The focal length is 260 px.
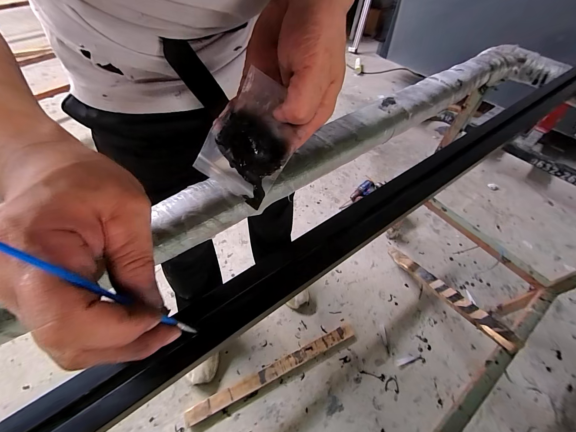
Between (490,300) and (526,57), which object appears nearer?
(526,57)

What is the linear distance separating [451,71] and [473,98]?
0.230 m

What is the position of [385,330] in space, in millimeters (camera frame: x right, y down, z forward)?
(356, 417, 940)

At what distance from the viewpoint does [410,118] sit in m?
0.429

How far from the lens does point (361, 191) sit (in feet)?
4.270

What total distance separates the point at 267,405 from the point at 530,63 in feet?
3.703

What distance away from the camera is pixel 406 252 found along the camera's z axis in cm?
112.2

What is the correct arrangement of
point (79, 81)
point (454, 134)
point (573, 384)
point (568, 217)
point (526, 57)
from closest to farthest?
point (79, 81)
point (526, 57)
point (454, 134)
point (573, 384)
point (568, 217)

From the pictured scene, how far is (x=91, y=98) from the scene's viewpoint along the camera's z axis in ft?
1.179

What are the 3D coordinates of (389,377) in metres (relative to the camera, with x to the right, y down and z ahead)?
(0.338, 0.538, 0.854)

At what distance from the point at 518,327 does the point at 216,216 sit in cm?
80.9

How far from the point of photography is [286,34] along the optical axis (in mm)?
189

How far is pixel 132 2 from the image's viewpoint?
22.2cm

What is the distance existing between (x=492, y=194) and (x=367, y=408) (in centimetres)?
124.8

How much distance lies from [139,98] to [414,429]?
3.536ft

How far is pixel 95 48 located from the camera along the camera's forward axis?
31.1 centimetres

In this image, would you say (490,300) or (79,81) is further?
(490,300)

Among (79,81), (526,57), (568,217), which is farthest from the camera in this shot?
(568,217)

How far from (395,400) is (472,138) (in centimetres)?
83.0

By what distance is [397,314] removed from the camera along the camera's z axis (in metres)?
0.979

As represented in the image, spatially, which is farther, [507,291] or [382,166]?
[382,166]

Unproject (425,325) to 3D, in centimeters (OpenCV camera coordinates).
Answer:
(51.1, 40.5, 95.3)

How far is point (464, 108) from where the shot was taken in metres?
0.715
